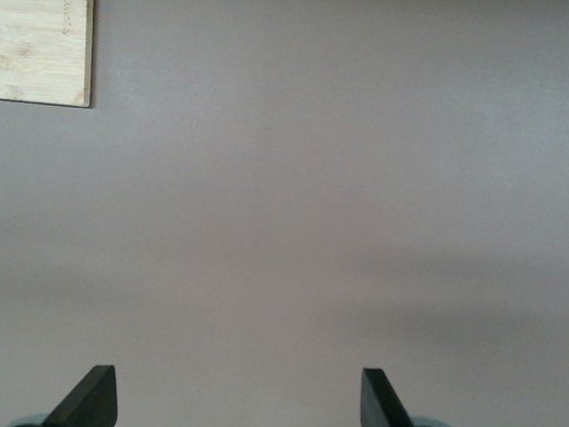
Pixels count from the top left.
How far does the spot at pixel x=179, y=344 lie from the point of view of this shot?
The distance between the lens and the spot at pixel x=179, y=344 is 600 mm.
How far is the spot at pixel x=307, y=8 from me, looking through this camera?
The spot at pixel x=307, y=8 has a depth from the camera of 531 mm.
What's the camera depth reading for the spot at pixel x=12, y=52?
The spot at pixel x=12, y=52 is at a depth of 542 mm.
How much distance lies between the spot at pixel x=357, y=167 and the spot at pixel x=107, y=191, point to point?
The direct distance between the spot at pixel x=357, y=167 and the spot at pixel x=107, y=191 works out to 345 mm.
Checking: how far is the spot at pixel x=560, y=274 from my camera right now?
Seen from the camera, the spot at pixel x=560, y=274 lies at a depth of 563 mm.
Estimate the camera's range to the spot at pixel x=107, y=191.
As far as I can tell, the spot at pixel x=107, y=191 is 574 mm from the camera.
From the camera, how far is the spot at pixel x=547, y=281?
Relative to the camera, the spot at pixel x=547, y=281 sits at a depth of 565 mm.
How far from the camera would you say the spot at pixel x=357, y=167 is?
The spot at pixel x=357, y=167 appears at a camera distance of 556 mm.
